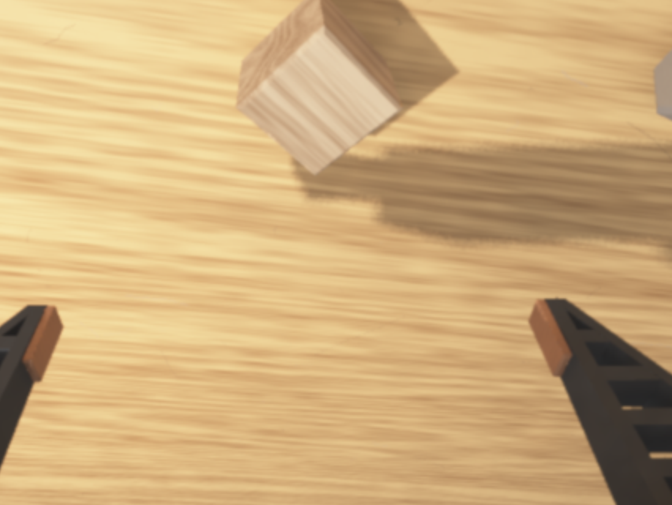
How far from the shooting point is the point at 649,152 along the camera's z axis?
0.726 ft

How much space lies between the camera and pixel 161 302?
26.2 centimetres

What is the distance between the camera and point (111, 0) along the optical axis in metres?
0.161

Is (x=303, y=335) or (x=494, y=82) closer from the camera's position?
(x=494, y=82)

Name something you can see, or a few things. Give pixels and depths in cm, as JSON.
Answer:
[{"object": "cube", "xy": [316, 84], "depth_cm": 15.1}]

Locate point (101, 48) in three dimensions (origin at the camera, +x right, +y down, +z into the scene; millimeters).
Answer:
(-79, -69, 171)

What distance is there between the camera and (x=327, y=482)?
40.9 centimetres

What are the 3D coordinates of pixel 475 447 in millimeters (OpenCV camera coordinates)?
(92, 129, 384)

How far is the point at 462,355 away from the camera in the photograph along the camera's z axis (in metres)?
0.309

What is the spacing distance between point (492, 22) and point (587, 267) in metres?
0.136

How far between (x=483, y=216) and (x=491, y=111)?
5.2cm

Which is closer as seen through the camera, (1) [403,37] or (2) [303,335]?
(1) [403,37]

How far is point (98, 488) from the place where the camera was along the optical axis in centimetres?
39.9

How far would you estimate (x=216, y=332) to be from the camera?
281mm

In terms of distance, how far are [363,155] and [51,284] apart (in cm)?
16.0

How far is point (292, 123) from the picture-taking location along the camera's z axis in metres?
0.159

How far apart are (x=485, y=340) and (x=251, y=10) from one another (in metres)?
0.210
